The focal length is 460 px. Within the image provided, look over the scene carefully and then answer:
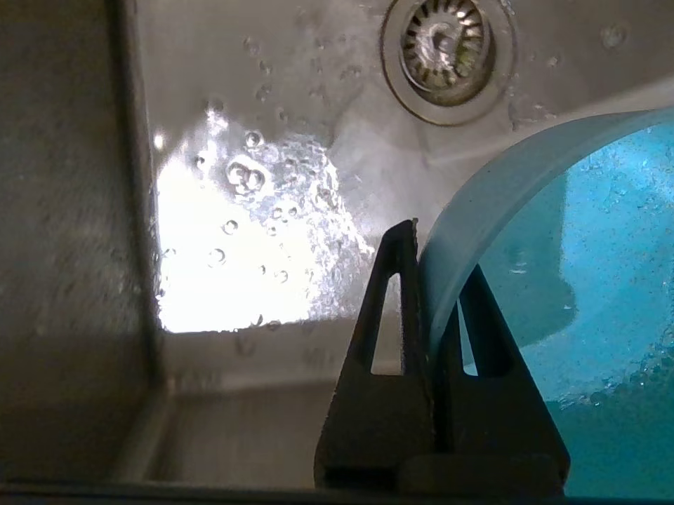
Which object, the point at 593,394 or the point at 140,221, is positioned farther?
the point at 140,221

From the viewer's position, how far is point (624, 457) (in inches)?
5.57

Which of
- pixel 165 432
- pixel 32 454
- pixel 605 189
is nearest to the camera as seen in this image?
pixel 605 189

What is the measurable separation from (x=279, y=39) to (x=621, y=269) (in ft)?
0.91

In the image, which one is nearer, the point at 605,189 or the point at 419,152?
the point at 605,189

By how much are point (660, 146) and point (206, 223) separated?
11.43 inches

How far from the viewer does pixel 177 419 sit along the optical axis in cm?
34.9

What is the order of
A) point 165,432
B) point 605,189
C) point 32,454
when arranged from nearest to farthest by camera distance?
point 605,189
point 32,454
point 165,432

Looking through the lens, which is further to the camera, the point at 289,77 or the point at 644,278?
the point at 289,77

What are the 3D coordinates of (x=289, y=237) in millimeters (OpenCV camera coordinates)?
(-35, -12, 360)

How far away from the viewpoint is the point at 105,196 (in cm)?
27.9

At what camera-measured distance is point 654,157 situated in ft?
0.41

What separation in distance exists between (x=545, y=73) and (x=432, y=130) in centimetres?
11.1

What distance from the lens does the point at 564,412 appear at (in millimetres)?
153

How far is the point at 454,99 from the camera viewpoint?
1.193 ft

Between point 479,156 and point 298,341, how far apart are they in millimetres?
216

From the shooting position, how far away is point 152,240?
0.34 meters

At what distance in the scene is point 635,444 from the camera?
0.467ft

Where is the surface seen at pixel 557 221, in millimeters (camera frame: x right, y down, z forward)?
(72, -10, 143)

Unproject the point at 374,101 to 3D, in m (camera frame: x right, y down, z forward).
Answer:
(0.030, -0.116, 0.352)

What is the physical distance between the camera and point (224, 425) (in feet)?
1.12

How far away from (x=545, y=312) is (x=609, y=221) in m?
0.04

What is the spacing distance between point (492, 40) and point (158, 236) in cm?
29.8
